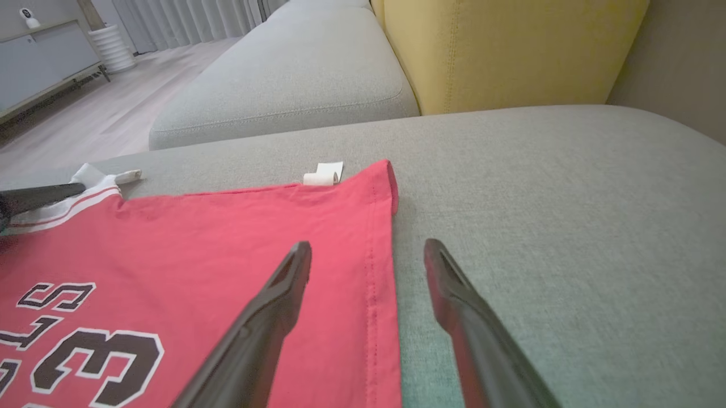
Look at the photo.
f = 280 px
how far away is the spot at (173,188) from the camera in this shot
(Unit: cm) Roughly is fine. 28
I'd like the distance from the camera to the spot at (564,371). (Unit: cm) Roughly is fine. 14
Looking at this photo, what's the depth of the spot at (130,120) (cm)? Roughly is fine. 156
